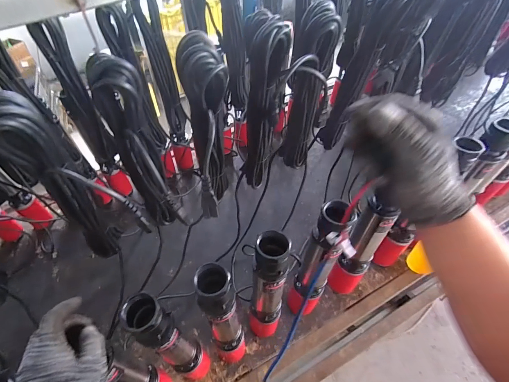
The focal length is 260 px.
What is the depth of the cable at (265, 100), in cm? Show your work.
Edge pixels: (278, 15), (248, 185)
True size ~ 32.4 cm
Size in the image = sqrt((278 - 248)**2 + (185 - 15)**2) = 173 px
Depth = focal length * true size / size in the image = 260 * 32.4 / 173 = 48.7 cm
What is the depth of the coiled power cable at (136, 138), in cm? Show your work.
Edge pixels: (103, 52), (159, 224)
True size ~ 30.1 cm
Size in the image = sqrt((159 - 103)**2 + (224 - 52)**2) = 181 px
Depth = focal length * true size / size in the image = 260 * 30.1 / 181 = 43.2 cm
